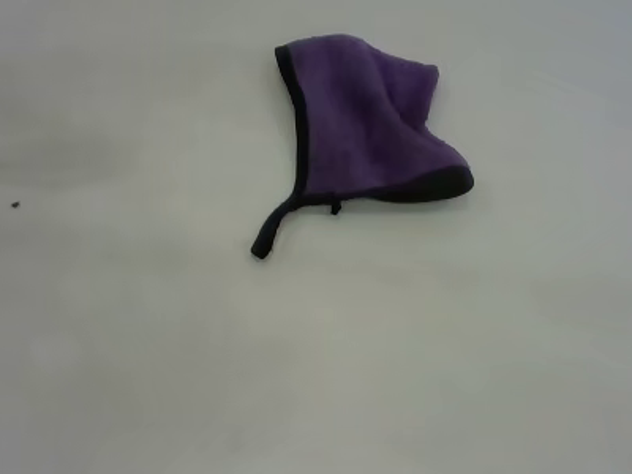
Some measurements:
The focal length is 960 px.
camera-to-rag seen at (x=372, y=122) distance: 586 mm
the spot at (x=286, y=52) camera range: 617 mm
depth reading for the spot at (x=16, y=367): 508 mm
